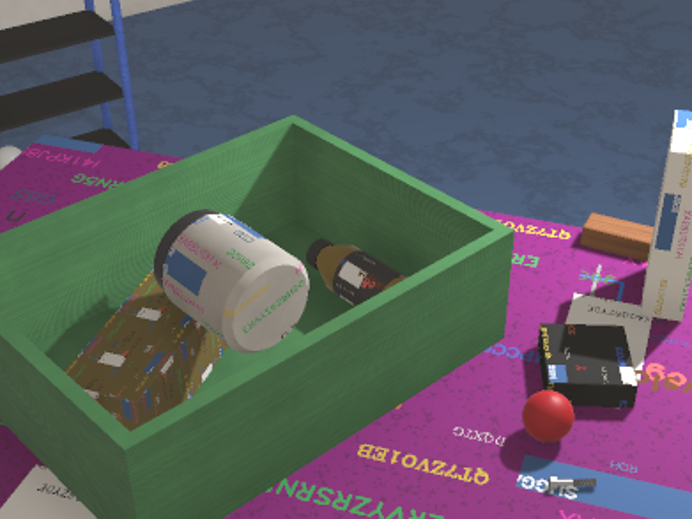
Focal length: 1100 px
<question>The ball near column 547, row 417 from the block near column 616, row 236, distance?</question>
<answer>~309 mm</answer>
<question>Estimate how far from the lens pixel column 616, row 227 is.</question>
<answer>~1140 mm</answer>
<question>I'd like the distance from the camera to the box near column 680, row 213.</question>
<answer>~984 mm</answer>
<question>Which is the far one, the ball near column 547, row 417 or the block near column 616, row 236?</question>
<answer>the block</answer>
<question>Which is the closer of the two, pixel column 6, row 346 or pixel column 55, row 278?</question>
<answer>pixel column 6, row 346</answer>
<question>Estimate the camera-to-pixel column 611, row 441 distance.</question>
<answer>~913 mm</answer>
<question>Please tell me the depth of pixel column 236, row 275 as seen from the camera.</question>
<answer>~856 mm</answer>
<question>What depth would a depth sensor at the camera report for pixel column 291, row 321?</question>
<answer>~908 mm</answer>
